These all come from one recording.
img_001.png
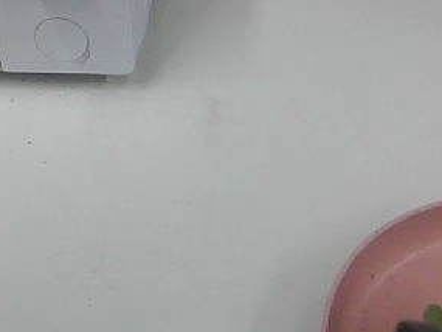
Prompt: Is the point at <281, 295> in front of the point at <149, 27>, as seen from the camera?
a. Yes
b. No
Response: a.

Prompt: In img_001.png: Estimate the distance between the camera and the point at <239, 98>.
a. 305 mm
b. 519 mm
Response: b.

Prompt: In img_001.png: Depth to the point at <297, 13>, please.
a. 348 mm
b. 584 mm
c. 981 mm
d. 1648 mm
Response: b.

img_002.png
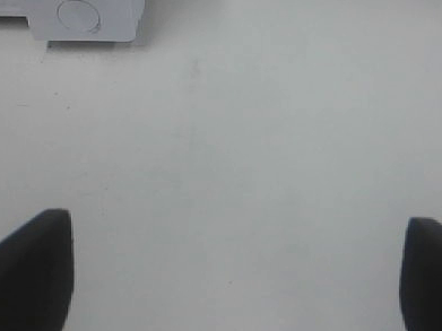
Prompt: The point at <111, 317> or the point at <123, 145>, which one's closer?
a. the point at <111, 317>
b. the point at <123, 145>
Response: a.

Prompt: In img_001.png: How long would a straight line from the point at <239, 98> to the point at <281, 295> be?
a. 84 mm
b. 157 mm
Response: b.

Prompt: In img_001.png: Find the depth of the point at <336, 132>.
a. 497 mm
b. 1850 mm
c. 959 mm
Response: a.

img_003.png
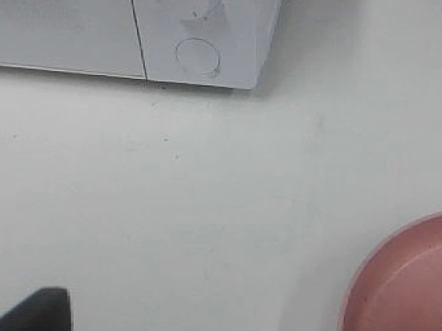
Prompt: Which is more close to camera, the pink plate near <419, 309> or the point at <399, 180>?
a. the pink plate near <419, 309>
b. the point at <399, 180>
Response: a.

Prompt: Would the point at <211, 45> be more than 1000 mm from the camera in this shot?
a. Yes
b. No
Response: b.

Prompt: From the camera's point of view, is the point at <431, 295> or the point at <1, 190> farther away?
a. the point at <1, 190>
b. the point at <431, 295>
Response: a.

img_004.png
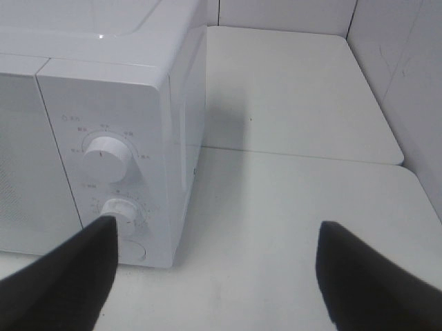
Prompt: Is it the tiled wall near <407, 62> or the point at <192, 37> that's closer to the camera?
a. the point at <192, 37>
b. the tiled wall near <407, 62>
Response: a.

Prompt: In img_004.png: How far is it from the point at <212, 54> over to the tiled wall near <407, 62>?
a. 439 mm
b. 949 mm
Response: a.

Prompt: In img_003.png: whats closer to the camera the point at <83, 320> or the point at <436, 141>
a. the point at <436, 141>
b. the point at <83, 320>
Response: b.

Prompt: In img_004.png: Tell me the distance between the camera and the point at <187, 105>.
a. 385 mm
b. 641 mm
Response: a.

